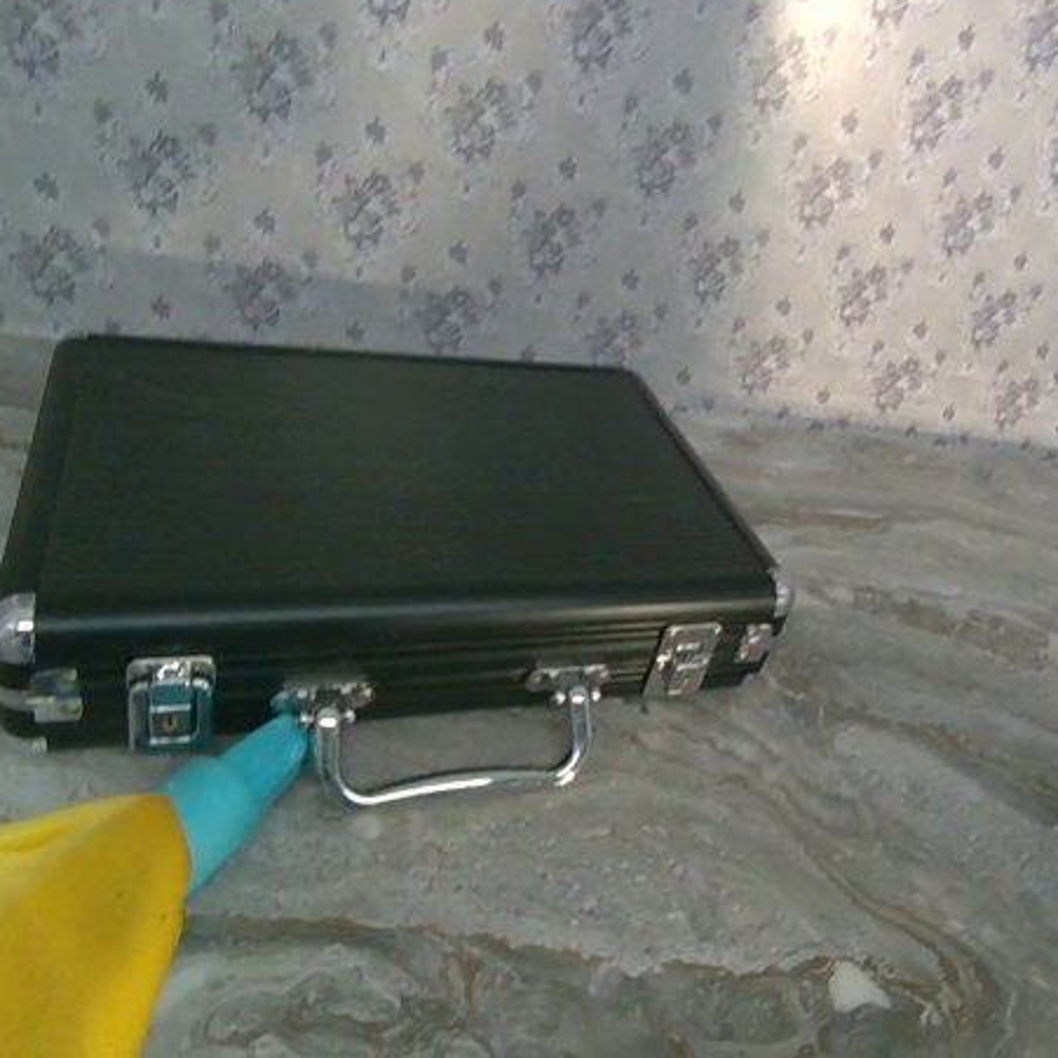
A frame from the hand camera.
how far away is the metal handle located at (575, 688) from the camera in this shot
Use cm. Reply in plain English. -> The metal handle located at (575, 688) lies at roughly 36.5 cm from the camera.
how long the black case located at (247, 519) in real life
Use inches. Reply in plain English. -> At its longest, the black case located at (247, 519) measures roughly 11.5 in.
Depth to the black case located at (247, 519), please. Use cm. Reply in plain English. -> The camera is separated from the black case located at (247, 519) by 34.7 cm.
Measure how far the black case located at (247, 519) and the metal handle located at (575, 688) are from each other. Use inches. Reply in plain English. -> The black case located at (247, 519) and the metal handle located at (575, 688) sit about 5.6 in from each other.
